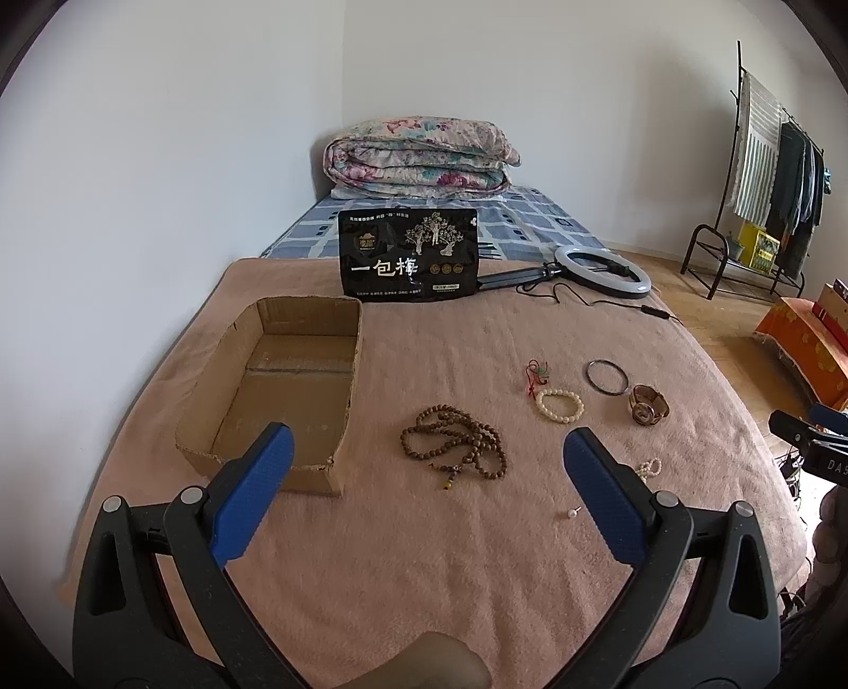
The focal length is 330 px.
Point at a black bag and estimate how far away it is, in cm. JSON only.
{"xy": [396, 254], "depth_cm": 53.0}
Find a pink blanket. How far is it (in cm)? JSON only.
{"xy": [487, 563], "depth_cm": 22.7}
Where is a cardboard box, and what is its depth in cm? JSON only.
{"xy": [284, 364], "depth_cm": 40.5}
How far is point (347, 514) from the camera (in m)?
0.263
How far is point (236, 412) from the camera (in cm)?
33.5
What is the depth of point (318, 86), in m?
0.965
